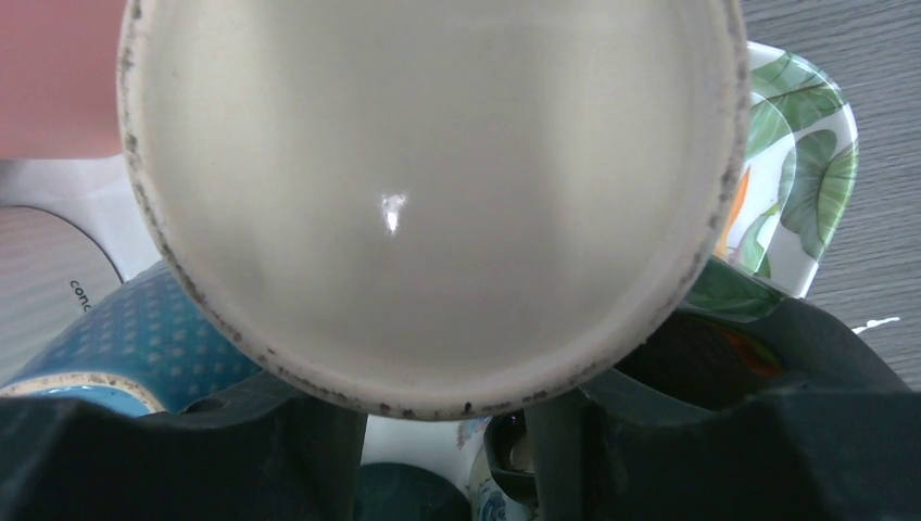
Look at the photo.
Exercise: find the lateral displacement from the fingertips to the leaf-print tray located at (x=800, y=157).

right by 13.8cm

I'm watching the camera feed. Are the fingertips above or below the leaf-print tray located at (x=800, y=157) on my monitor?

below

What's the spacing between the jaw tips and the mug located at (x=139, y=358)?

8.2cm

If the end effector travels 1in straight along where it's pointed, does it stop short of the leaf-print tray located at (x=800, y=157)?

yes

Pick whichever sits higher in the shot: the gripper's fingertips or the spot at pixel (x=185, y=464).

the gripper's fingertips

